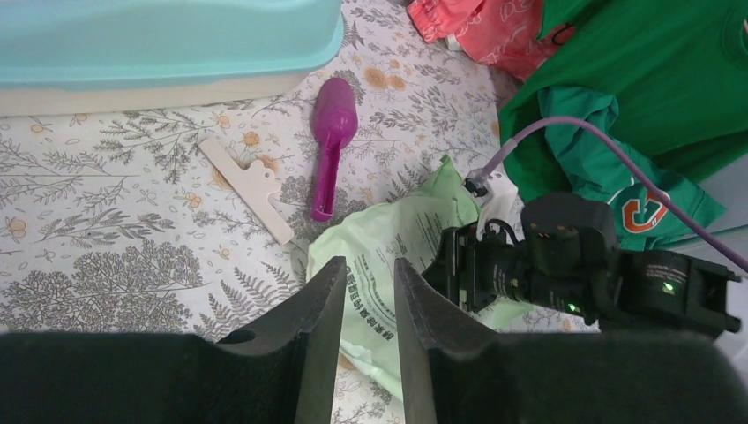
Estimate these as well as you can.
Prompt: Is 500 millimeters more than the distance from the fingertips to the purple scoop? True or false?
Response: True

